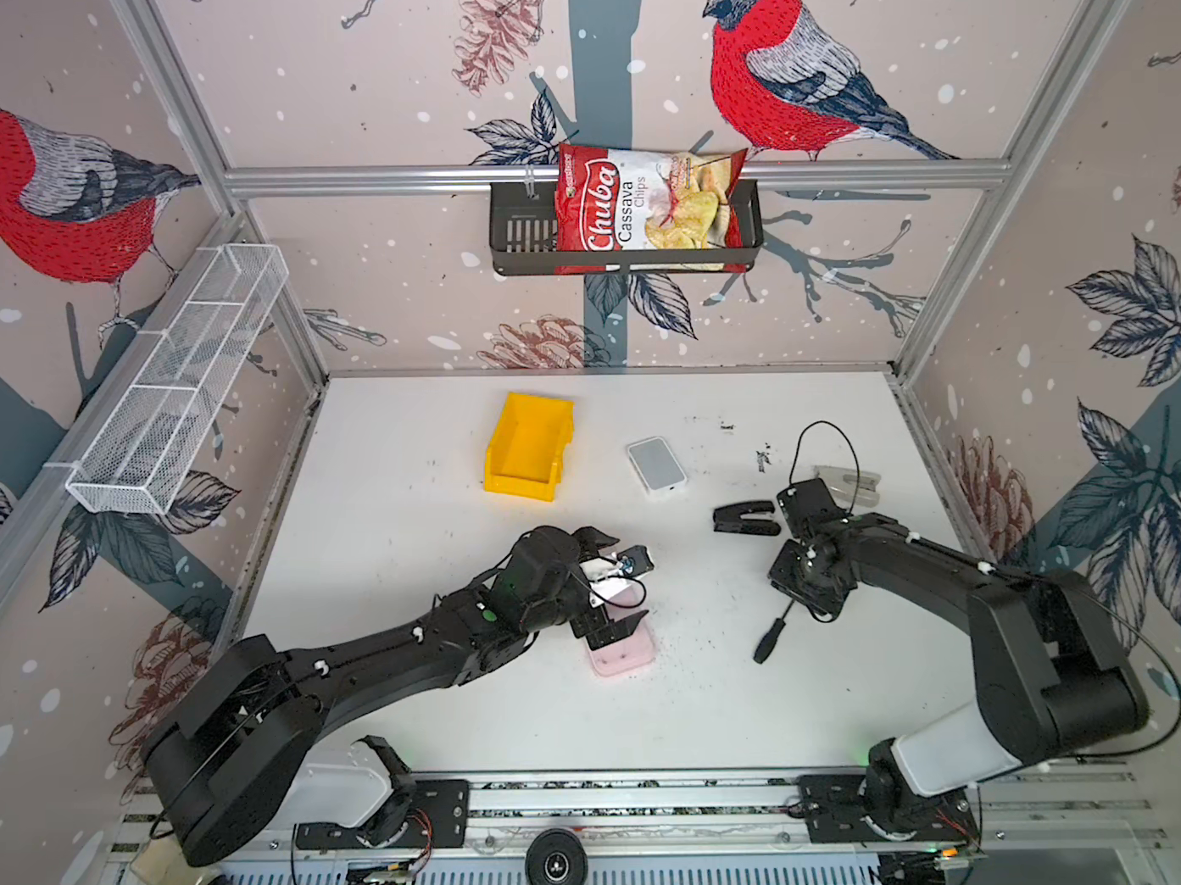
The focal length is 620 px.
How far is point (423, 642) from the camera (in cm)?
55.3
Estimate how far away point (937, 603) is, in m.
0.55
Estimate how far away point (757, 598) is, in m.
0.93
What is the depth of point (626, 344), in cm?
124.3
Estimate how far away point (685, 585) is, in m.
0.94
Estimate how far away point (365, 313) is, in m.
1.18
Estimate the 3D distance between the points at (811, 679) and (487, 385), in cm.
78.6
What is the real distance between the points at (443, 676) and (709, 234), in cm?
67.6
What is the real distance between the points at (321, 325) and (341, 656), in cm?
84.4
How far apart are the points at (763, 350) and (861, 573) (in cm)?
68.3
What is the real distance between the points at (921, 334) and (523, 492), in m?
0.82
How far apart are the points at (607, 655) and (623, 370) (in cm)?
61.2
